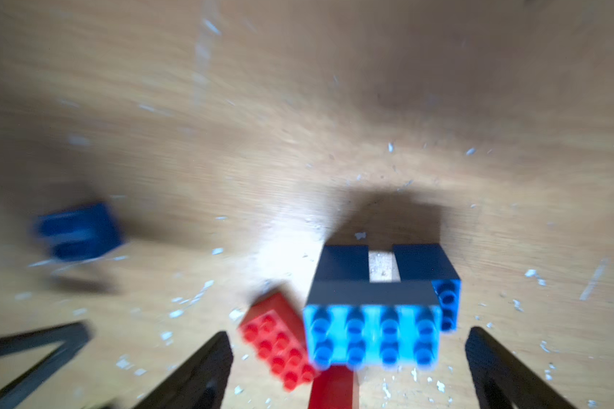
Moving the blue brick at x=79, y=232 the greatest distance sideways to touch a side border, which border, left or right, would it touch?
Answer: Right.
Asked to hand over the left-hand one of the two as seen in the picture, which would you give, the blue brick at x=79, y=232 or the longer red lego brick at x=333, y=407?
Answer: The blue brick.
